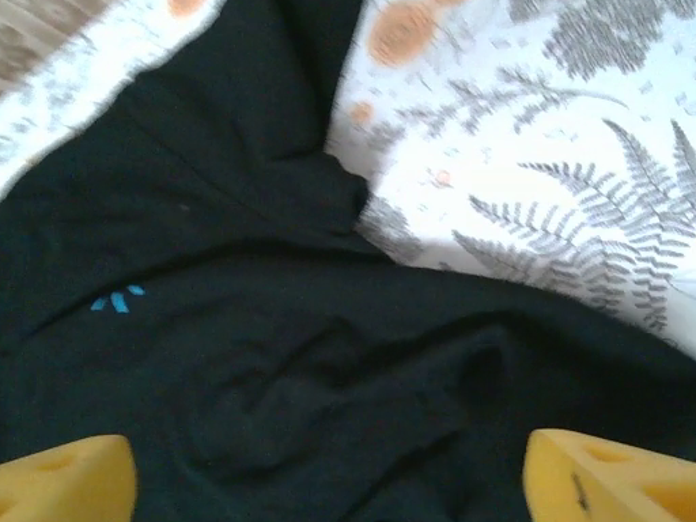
The point at 537,185 or the point at 181,340: which one is nearer the camera?
the point at 537,185
I'd like to know how much farther the point at 101,371 is than the point at 688,216 from where the camera is.
roughly 113 mm
Estimate the true distance between the point at 513,370 and the point at 101,371.
roughly 266 mm
how far away is the point at 513,370 from the camera in this shot
roughly 247 mm
how far between the point at 443,313 and the point at 181,340
roughly 173 mm
What's the camera depth reading for the point at 443,313?
roughly 266 mm
What depth would a depth sensor at the camera report for the point at 79,151?
roughly 383 mm
